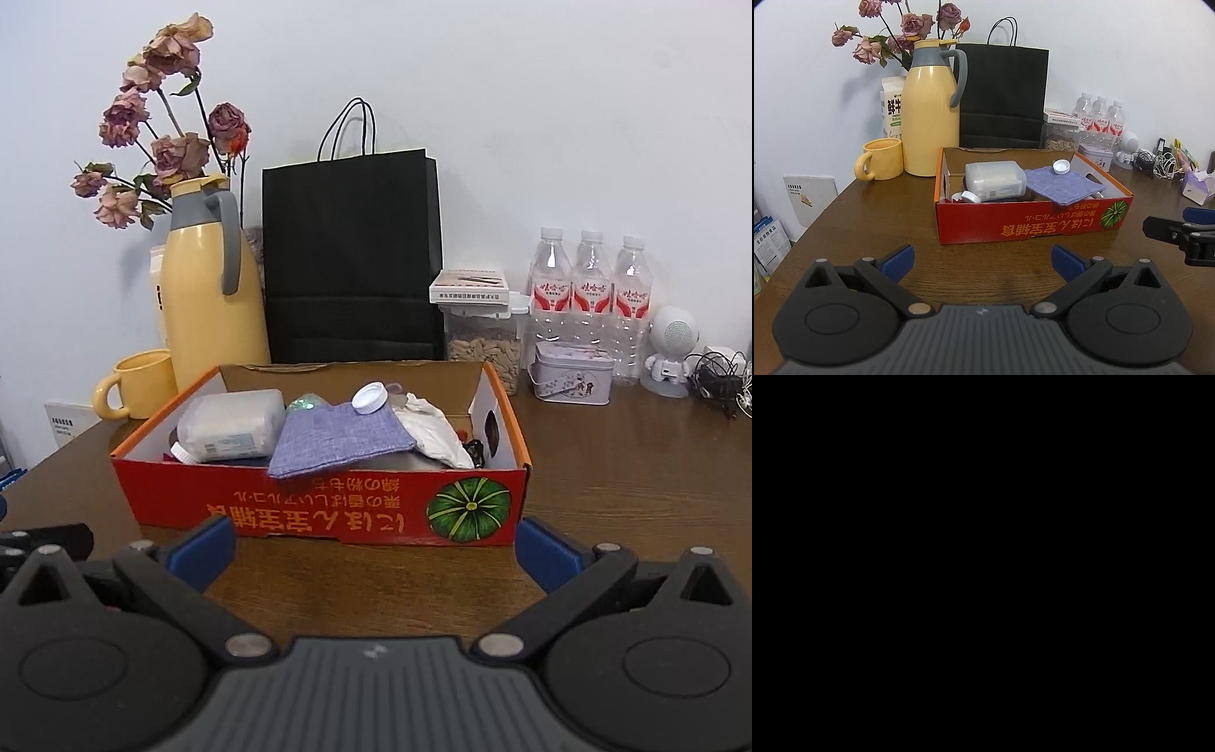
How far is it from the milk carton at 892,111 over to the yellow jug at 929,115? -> 15.0 cm
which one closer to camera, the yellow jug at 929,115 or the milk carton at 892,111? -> The yellow jug
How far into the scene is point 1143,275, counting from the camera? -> 7.2 cm
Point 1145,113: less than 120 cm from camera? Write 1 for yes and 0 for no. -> 1
